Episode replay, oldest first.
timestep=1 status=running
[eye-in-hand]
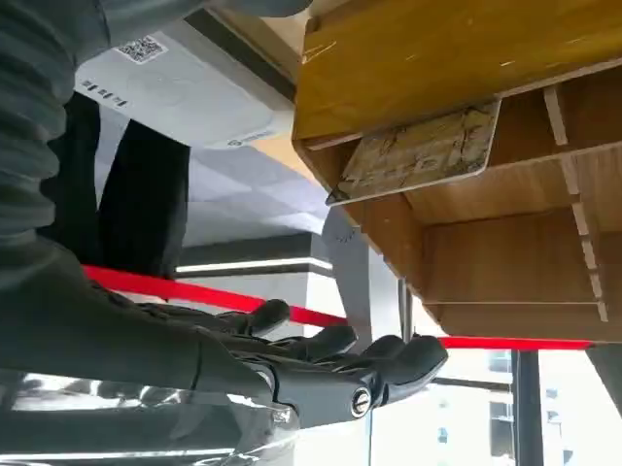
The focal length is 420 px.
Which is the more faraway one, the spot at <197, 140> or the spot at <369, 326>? the spot at <369, 326>
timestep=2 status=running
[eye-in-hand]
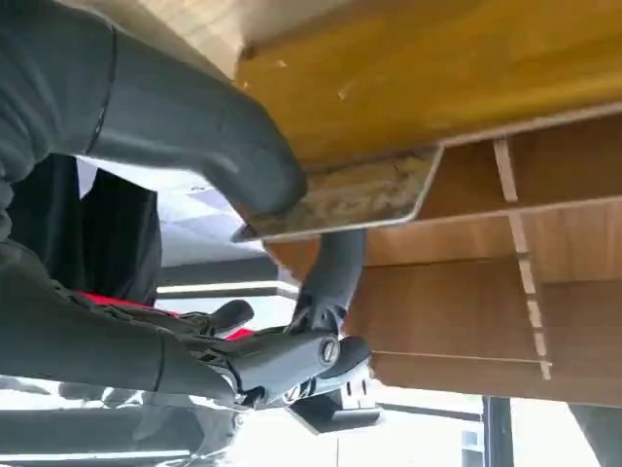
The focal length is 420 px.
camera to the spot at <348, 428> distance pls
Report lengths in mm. roughly 1179 mm
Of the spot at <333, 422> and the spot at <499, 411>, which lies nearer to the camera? the spot at <333, 422>
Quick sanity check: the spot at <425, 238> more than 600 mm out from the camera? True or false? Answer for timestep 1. false
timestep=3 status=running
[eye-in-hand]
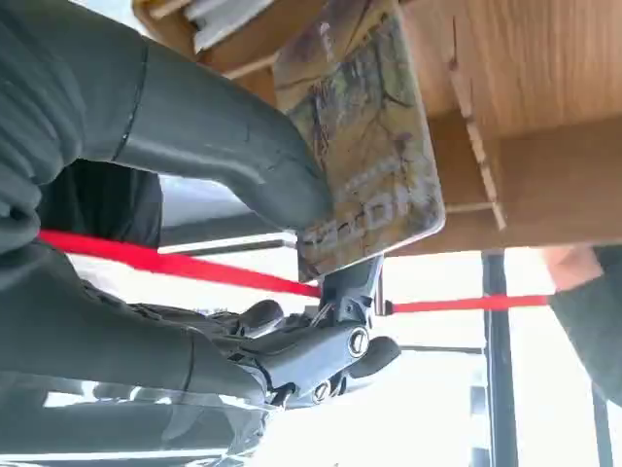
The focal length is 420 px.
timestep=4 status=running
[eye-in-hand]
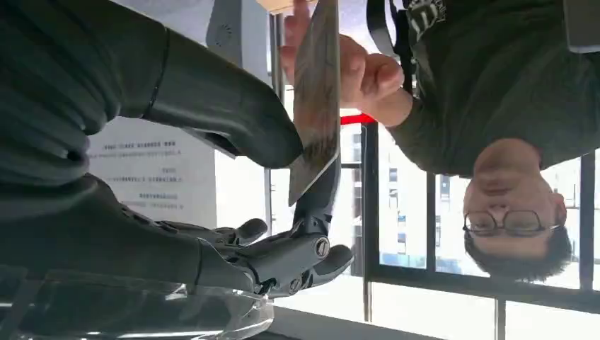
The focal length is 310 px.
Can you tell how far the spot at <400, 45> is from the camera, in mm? roughly 1113 mm
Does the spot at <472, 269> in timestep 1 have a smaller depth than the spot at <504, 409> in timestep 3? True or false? true
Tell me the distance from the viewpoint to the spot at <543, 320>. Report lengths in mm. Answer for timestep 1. roughly 236 mm
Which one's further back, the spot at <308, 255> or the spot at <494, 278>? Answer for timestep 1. the spot at <308, 255>
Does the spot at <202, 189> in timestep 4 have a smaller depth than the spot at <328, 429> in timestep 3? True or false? true
